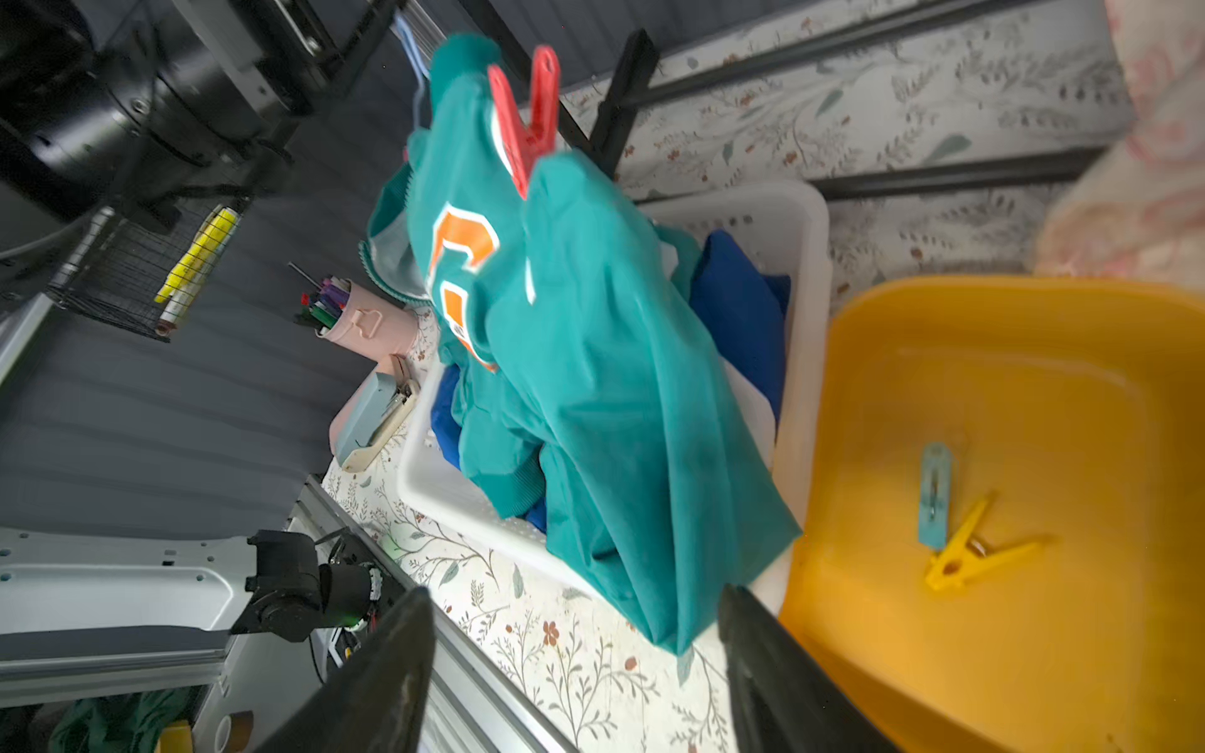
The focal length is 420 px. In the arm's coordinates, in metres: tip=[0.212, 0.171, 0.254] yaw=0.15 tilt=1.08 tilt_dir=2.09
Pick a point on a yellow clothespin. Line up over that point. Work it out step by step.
Yellow clothespin: at (978, 553)
Spot straight below the gripper: (799, 617)
Error right in the image ≈ 0.099 m
Error up in the image ≈ 0.030 m
Image right, in the arm's axes = (cos(yaw), sin(yaw)) = (cos(0.15), sin(0.15)) = (0.989, 0.149)
Image up, in the arm's axes = (-sin(yaw), cos(yaw)) = (-0.149, 0.989)
Move = error right · image right + error up · image up = 0.099 · (0.989, 0.149) + 0.030 · (-0.149, 0.989) = (0.093, 0.044) m
Target = tip + move = (0.212, 0.171) + (0.093, 0.044) = (0.305, 0.215) m
Distance to move = √(0.093² + 0.044²) = 0.103 m
Lined up already (within 0.02 m)? 0.103 ≥ 0.02, so no
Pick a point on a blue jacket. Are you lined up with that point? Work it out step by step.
Blue jacket: at (737, 314)
Spot straight below the gripper: (799, 617)
Error right in the image ≈ 0.019 m, after correcting for the viewing angle (in raw pixels, the point is left of the landing spot)
Error up in the image ≈ 0.142 m
Image right, in the arm's axes = (cos(yaw), sin(yaw)) = (cos(0.15), sin(0.15)) = (0.989, 0.149)
Image up, in the arm's axes = (-sin(yaw), cos(yaw)) = (-0.149, 0.989)
Move = error right · image right + error up · image up = 0.019 · (0.989, 0.149) + 0.142 · (-0.149, 0.989) = (-0.002, 0.143) m
Target = tip + move = (0.212, 0.171) + (-0.002, 0.143) = (0.210, 0.314) m
Distance to move = √((-0.002)² + 0.143²) = 0.143 m
Lined up (within 0.02 m)? 0.143 ≥ 0.02, so no
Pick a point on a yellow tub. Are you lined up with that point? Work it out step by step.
Yellow tub: at (978, 359)
Spot straight below the gripper: (799, 617)
Error right in the image ≈ 0.134 m
Error up in the image ≈ 0.132 m
Image right, in the arm's axes = (cos(yaw), sin(yaw)) = (cos(0.15), sin(0.15)) = (0.989, 0.149)
Image up, in the arm's axes = (-sin(yaw), cos(yaw)) = (-0.149, 0.989)
Move = error right · image right + error up · image up = 0.134 · (0.989, 0.149) + 0.132 · (-0.149, 0.989) = (0.113, 0.151) m
Target = tip + move = (0.212, 0.171) + (0.113, 0.151) = (0.325, 0.322) m
Distance to move = √(0.113² + 0.151²) = 0.189 m
Lined up (within 0.02 m)? 0.189 ≥ 0.02, so no
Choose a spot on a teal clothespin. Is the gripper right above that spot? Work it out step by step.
Teal clothespin: at (934, 495)
Spot straight below the gripper: (799, 617)
Error right in the image ≈ 0.089 m
Error up in the image ≈ 0.059 m
Image right, in the arm's axes = (cos(yaw), sin(yaw)) = (cos(0.15), sin(0.15)) = (0.989, 0.149)
Image up, in the arm's axes = (-sin(yaw), cos(yaw)) = (-0.149, 0.989)
Move = error right · image right + error up · image up = 0.089 · (0.989, 0.149) + 0.059 · (-0.149, 0.989) = (0.079, 0.072) m
Target = tip + move = (0.212, 0.171) + (0.079, 0.072) = (0.291, 0.243) m
Distance to move = √(0.079² + 0.072²) = 0.107 m
Lined up (within 0.02 m)? 0.107 ≥ 0.02, so no
